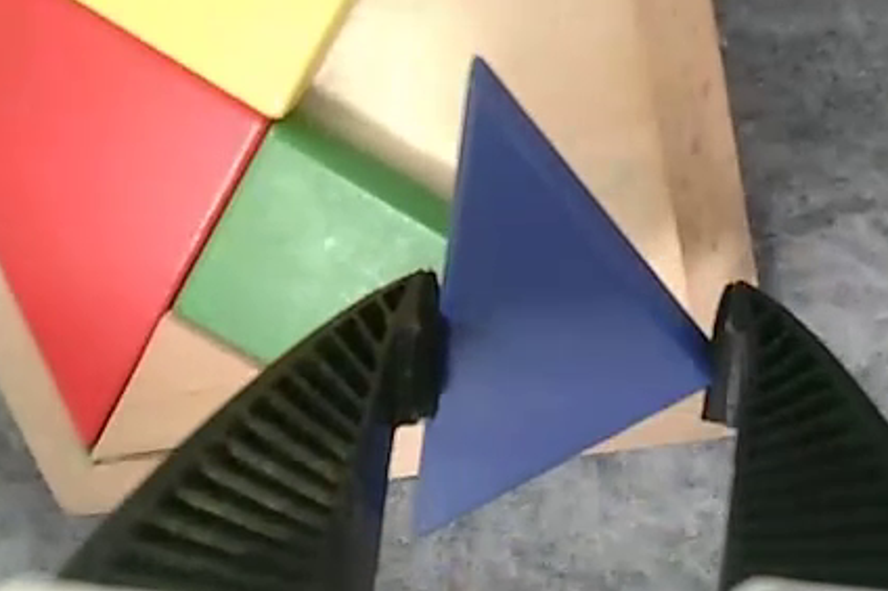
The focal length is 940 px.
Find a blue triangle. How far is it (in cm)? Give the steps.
Location: (574, 346)
Endpoints: (443, 295), (696, 327)
Size in pixels = √((696 - 443)² + (327 - 295)²) = 255 px
Actual size ≈ 3.2 cm
Depth = focal length × actual size / size in pixels = 940 × 3.2 / 255 = 11.8 cm
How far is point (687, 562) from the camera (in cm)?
16.7
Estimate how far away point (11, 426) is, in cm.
17.1
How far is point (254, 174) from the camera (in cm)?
14.2
